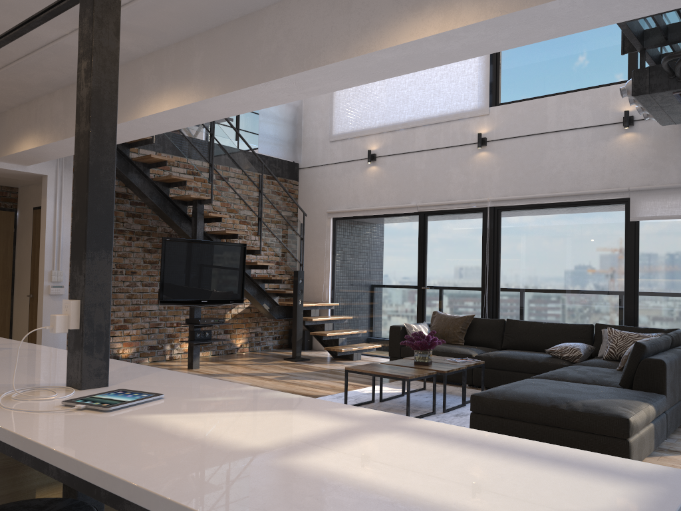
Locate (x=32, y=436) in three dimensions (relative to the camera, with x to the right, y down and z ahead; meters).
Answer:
(-0.72, 0.40, 1.37)

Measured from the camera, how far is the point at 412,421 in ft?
5.28

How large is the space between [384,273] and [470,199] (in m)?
1.68

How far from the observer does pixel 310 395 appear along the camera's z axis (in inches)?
218

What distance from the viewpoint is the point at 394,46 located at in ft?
9.34

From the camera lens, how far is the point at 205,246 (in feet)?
22.6

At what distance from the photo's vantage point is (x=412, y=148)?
320 inches

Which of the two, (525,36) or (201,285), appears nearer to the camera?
(525,36)

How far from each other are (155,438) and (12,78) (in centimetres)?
449

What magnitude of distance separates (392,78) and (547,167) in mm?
2691

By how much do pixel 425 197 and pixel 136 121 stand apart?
449cm

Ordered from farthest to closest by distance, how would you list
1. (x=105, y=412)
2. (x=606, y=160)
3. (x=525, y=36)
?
(x=606, y=160)
(x=525, y=36)
(x=105, y=412)

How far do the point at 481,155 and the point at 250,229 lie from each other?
3.46 meters

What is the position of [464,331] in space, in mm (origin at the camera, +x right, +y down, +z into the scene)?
(1443, 772, 6859)

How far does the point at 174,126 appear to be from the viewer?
4.45m

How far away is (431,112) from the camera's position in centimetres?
794

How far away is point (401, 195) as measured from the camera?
8.21 meters

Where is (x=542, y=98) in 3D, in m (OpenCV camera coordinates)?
(2.39, -1.96, 6.99)

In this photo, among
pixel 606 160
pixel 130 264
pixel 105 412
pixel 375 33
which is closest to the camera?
pixel 105 412

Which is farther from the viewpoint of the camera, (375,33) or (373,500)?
(375,33)

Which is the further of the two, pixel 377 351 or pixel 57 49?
pixel 377 351

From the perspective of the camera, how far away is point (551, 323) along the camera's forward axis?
6.38 m

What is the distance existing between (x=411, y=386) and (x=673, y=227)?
319cm
